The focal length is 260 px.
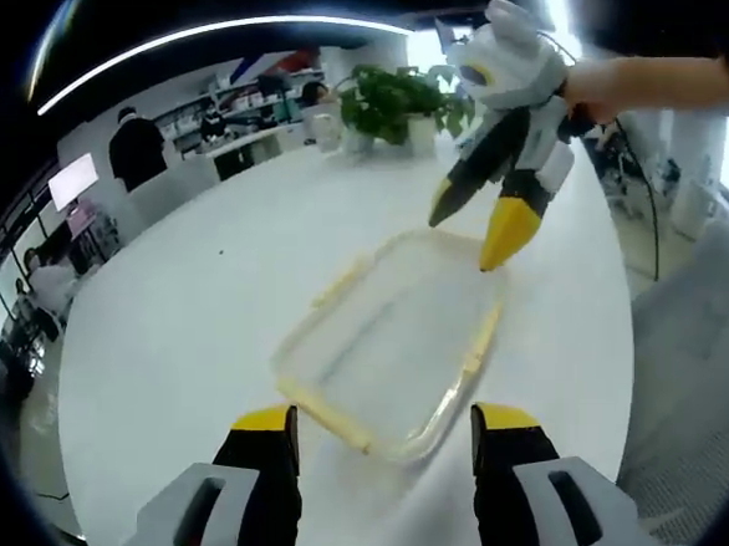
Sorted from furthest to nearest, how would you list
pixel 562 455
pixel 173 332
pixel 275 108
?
pixel 275 108 → pixel 173 332 → pixel 562 455

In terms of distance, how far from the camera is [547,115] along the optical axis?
0.387ft

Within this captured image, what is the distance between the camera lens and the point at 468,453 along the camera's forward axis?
142mm

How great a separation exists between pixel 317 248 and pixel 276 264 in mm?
63

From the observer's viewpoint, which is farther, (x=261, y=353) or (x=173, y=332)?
(x=173, y=332)

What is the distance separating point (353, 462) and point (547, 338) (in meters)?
0.200

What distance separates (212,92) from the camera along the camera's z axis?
10.444ft

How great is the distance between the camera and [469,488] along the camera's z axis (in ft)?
0.397

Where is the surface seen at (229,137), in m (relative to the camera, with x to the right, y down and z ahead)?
(-2.005, -1.991, 3.137)

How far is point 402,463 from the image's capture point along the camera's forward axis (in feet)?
0.479

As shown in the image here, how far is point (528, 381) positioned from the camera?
0.173 meters

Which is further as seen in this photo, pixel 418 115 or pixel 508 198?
pixel 418 115

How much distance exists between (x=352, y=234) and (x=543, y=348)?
0.958 ft

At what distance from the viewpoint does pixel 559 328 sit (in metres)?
0.203

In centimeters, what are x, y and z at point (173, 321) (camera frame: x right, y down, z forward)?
(-27.2, 6.4, 29.7)

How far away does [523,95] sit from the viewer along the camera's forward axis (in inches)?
4.92

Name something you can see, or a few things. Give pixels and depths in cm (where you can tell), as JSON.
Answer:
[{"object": "clear container", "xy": [394, 346]}, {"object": "potted plant", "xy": [394, 103], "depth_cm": 56.1}, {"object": "mesh chair", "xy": [712, 358]}, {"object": "wide white table", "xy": [202, 309], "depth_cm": 30.7}]

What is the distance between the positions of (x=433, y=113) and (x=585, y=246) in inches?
20.78
